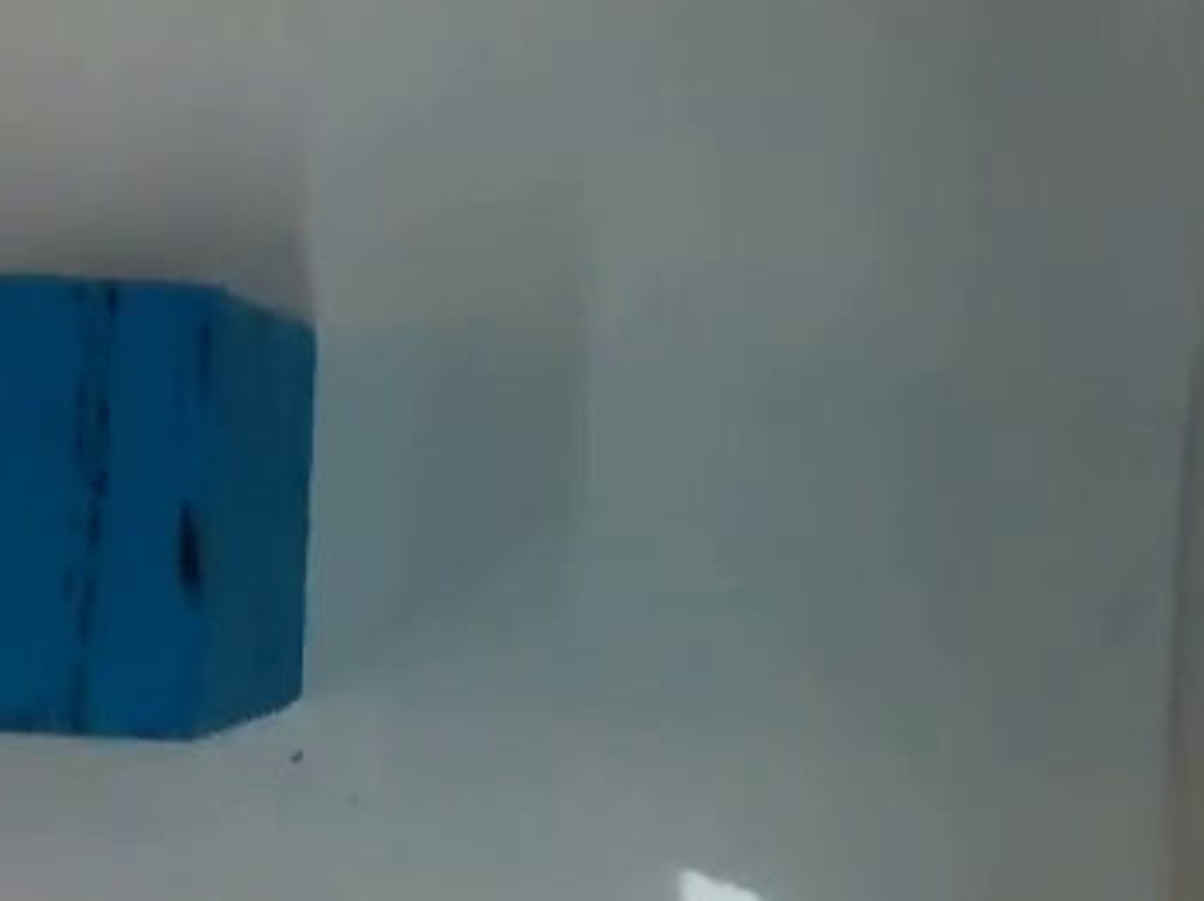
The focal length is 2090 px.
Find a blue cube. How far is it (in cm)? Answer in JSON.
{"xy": [32, 496], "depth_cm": 23.1}
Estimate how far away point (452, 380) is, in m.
0.279
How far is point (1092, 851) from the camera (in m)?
0.273
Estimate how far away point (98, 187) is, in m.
0.282
